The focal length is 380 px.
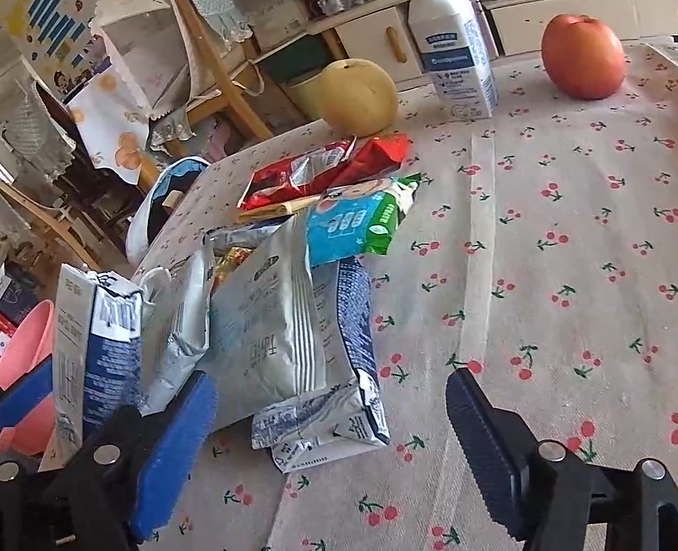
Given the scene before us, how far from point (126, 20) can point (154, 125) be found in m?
0.47

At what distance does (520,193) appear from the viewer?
0.720ft

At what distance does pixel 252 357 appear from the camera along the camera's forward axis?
159 mm

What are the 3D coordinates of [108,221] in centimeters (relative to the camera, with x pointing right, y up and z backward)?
(-108.3, 25.7, -155.7)

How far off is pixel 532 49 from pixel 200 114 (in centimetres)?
125.9

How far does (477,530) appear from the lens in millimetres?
117

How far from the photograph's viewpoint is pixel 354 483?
0.15 metres

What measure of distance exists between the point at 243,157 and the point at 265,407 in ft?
1.37

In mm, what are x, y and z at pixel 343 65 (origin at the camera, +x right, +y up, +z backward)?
(5, 202, -329)

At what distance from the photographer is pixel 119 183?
4.386 feet

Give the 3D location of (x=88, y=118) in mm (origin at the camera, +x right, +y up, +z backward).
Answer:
(-912, 574, -1090)

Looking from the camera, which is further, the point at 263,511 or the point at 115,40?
the point at 115,40

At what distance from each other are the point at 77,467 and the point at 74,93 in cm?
166.5

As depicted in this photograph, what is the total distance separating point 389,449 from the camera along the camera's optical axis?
6.22 inches

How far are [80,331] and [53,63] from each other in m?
2.88

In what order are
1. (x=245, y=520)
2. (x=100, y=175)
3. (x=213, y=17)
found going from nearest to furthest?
1. (x=245, y=520)
2. (x=213, y=17)
3. (x=100, y=175)

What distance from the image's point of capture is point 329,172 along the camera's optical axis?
0.30 m

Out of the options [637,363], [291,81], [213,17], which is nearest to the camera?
[637,363]

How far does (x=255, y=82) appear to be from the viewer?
1437 mm

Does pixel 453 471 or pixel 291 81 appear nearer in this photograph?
pixel 453 471

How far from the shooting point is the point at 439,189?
258 millimetres

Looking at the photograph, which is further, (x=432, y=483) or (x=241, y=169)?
(x=241, y=169)

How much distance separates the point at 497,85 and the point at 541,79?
45 mm
